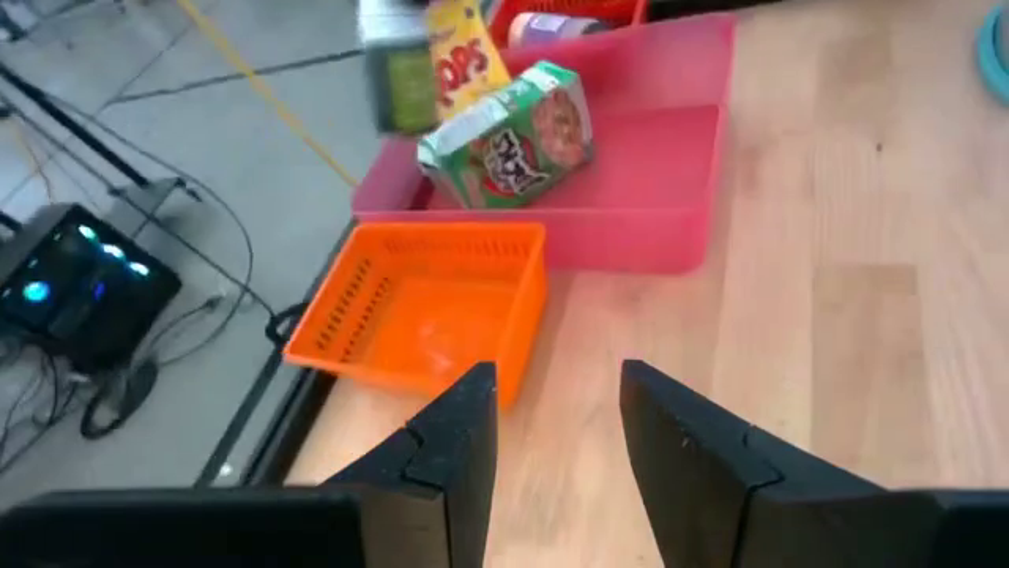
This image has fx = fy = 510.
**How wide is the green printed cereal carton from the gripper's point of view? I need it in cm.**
~8.4 centimetres

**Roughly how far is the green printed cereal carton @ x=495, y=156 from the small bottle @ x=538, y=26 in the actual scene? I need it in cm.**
~18.7 centimetres

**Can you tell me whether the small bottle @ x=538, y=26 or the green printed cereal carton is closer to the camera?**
the green printed cereal carton

